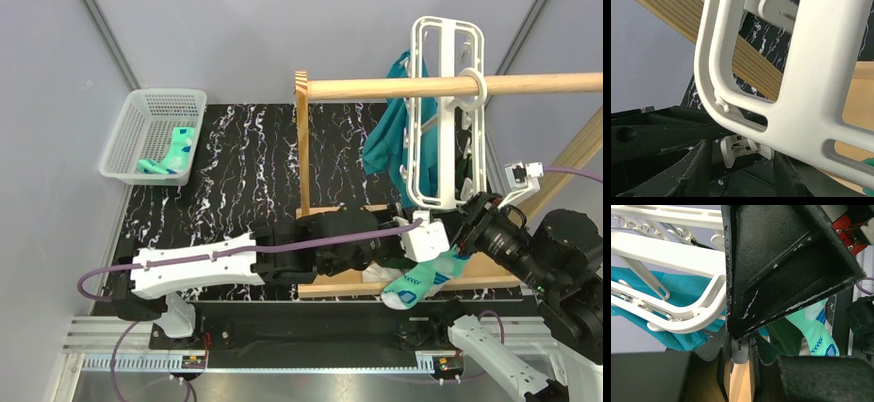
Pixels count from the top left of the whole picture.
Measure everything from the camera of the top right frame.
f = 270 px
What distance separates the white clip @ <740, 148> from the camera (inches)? about 6.3 inches
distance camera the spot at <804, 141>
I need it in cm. about 10.6 centimetres
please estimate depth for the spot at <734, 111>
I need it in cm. about 13.7 centimetres
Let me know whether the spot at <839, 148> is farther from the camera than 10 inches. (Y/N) Y
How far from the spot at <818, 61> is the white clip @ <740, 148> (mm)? about 79 millimetres
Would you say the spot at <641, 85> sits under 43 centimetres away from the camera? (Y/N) N
